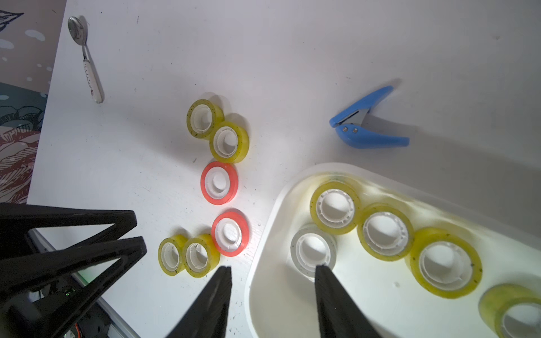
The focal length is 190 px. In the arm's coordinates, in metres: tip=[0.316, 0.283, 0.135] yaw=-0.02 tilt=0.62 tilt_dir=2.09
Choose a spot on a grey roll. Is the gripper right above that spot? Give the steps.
Grey roll: at (313, 251)
Where the gripper would land: (308, 224)
Gap right in the image ≈ 0.003 m
Gap up in the image ≈ -0.029 m
Image right, in the arm's axes = (cos(yaw), sin(yaw)) = (cos(-0.02), sin(-0.02)) = (1.000, -0.020)
Image up, in the arm's axes = (-sin(yaw), cos(yaw)) = (0.020, 1.000)
Move = gap right * image right + gap up * image up = 0.003 * (1.000, -0.020) + (-0.029) * (0.020, 1.000) = (0.002, -0.029) m
Target = tip + move = (0.316, 0.283) + (0.002, -0.029) = (0.318, 0.254) m
Length of the move = sqrt(0.002^2 + (-0.029)^2) = 0.029 m
Lined up (within 0.02 m)? 0.029 >= 0.02, so no
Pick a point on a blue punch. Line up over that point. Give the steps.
Blue punch: at (368, 137)
Where the gripper would land: (308, 224)
Gap right in the image ≈ 0.057 m
Gap up in the image ≈ 0.080 m
Image right, in the arm's axes = (cos(yaw), sin(yaw)) = (cos(-0.02), sin(-0.02)) = (1.000, -0.020)
Image up, in the arm's axes = (-sin(yaw), cos(yaw)) = (0.020, 1.000)
Move = gap right * image right + gap up * image up = 0.057 * (1.000, -0.020) + 0.080 * (0.020, 1.000) = (0.059, 0.079) m
Target = tip + move = (0.316, 0.283) + (0.059, 0.079) = (0.375, 0.362) m
Length of the move = sqrt(0.059^2 + 0.079^2) = 0.099 m
Lined up already (within 0.02 m)? 0.099 >= 0.02, so no
